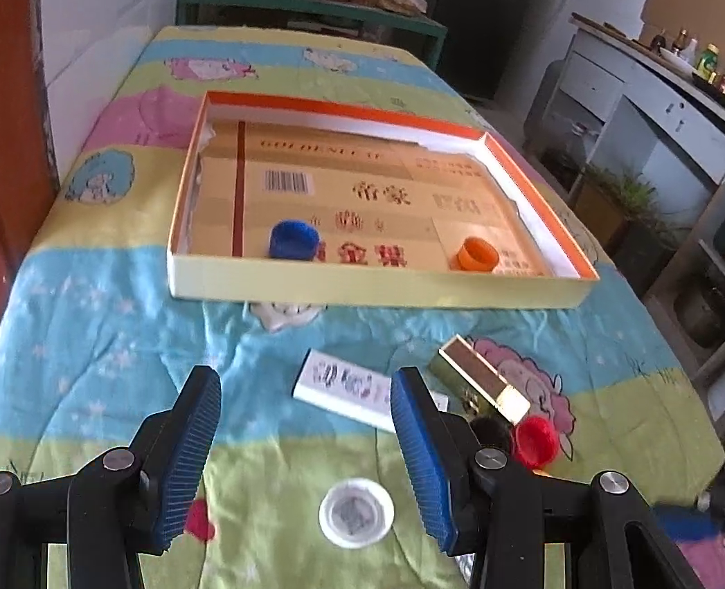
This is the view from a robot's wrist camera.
> Let me know the depth of the surface at (552, 14). In m, please.
roughly 1.903 m
> What's the range from the camera to the surface at (147, 73), in m?
roughly 0.429 m
> camera to the surface at (25, 400) distance pls
In m, please.
roughly 0.152 m
> The surface at (201, 281): more than 0.1 m from the lens or not?
yes
